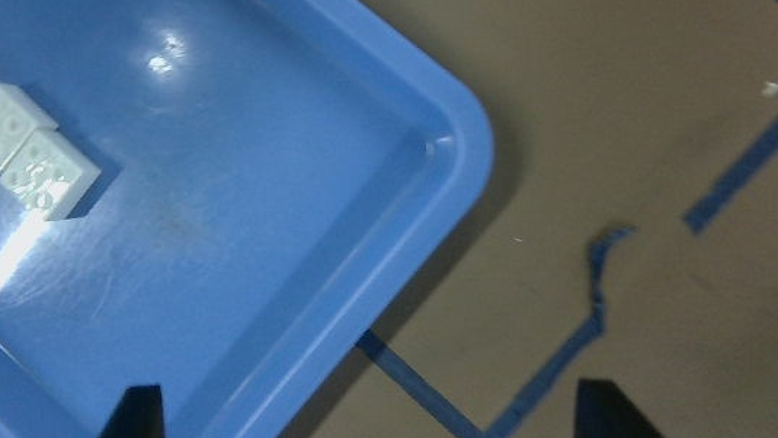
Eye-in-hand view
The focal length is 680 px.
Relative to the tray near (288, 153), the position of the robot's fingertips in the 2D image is lower.
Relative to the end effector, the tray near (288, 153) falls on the left.
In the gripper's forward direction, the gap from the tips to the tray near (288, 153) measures 16.8 cm.
